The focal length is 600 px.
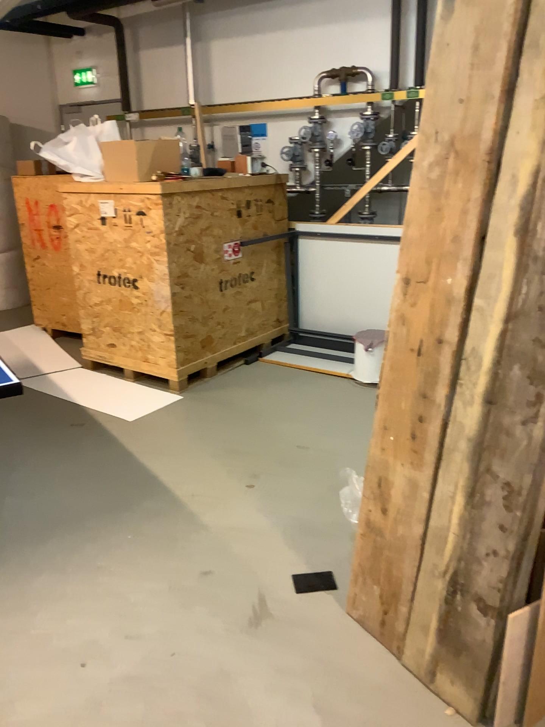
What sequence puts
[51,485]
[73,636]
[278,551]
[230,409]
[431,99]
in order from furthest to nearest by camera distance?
[230,409]
[51,485]
[278,551]
[73,636]
[431,99]

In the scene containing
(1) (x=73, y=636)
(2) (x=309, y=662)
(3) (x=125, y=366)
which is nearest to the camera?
(2) (x=309, y=662)

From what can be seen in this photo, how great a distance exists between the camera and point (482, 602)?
162cm

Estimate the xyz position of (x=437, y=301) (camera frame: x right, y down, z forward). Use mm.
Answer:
(467, -153, 1695)

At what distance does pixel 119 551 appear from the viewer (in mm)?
2457

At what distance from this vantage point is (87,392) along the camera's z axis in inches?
162

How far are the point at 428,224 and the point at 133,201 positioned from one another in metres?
2.62

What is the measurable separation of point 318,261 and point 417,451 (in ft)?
10.8

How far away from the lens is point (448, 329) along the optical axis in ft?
5.49

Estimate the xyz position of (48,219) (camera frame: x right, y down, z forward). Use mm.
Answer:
(-1658, -1017, 4480)

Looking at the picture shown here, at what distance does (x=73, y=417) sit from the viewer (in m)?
3.75

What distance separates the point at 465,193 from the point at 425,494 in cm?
86

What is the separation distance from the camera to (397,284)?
6.06ft

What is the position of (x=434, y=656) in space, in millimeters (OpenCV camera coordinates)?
(479, 882, 1769)

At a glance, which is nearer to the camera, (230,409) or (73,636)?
(73,636)

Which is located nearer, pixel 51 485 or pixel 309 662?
pixel 309 662

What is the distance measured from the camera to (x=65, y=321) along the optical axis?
191 inches

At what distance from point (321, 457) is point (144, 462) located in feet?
3.05

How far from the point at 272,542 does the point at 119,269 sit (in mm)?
2390

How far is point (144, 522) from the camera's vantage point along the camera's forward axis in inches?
104

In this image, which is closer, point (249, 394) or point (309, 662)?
point (309, 662)

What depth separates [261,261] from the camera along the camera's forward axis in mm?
4727

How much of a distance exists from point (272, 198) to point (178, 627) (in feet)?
11.3
